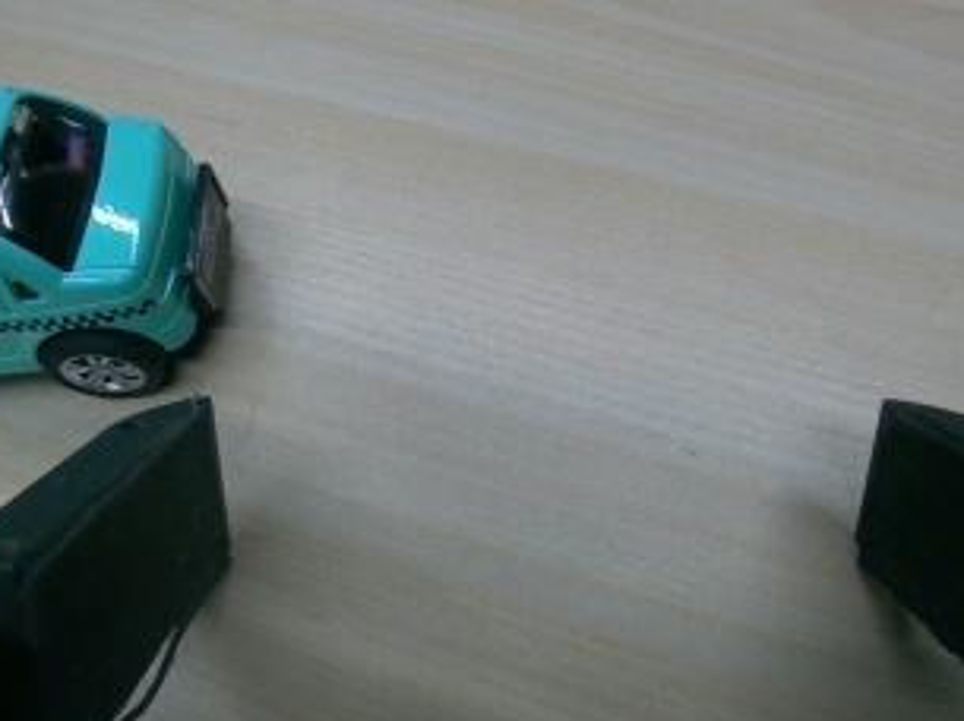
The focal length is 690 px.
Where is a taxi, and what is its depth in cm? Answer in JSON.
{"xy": [1, 238], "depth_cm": 8.4}
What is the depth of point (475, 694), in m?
0.09
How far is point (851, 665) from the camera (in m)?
0.09
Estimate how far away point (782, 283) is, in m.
0.12
